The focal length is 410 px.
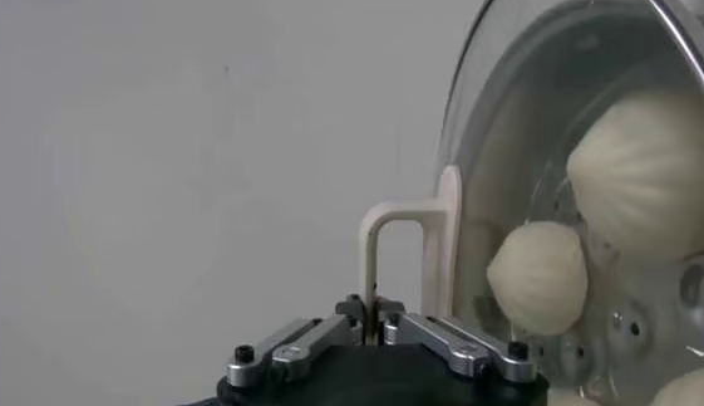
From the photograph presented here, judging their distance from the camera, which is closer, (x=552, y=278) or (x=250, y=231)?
(x=552, y=278)

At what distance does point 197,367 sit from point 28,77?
427mm

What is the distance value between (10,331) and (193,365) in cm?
25.0

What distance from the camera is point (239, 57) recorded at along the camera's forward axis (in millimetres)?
496

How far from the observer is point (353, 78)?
1.653 ft

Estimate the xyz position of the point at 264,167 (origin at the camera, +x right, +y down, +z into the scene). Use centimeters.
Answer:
(-11.1, -4.4, 51.6)

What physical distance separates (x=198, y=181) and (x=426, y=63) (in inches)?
12.51

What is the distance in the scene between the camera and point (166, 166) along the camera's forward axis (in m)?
0.514

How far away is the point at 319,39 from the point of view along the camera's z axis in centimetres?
49.6

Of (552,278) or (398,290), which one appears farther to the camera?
(398,290)

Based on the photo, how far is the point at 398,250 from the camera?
538 millimetres

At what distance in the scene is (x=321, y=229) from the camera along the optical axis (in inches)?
20.91

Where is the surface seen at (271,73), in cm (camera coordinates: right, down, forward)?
(-9.8, -15.6, 49.9)

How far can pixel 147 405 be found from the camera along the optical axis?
56.4 cm

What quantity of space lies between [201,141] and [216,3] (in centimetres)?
16.4

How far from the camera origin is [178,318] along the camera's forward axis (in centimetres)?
54.7
